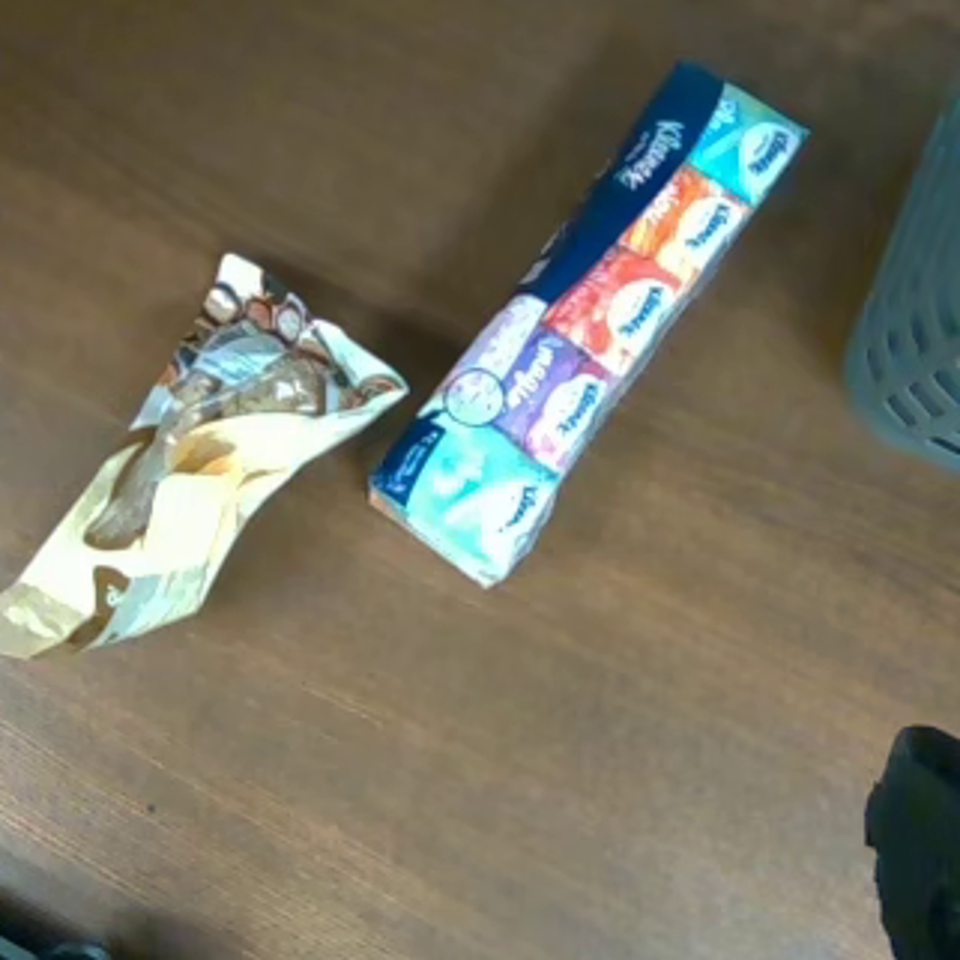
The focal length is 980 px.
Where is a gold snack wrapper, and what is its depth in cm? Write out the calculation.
Location: (270, 390)
Edges: (81, 648), (318, 321)
Size in pixels = sqrt((318 - 81)**2 + (648 - 321)**2) = 404 px
True size ~ 17.6 cm
Distance from the camera = focal length * true size / size in pixels = 980 * 17.6 / 404 = 42.7 cm
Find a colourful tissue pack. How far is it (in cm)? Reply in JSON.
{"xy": [477, 465], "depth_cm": 42.0}
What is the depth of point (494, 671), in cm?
46.1
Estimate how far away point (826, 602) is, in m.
0.475
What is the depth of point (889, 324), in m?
0.433
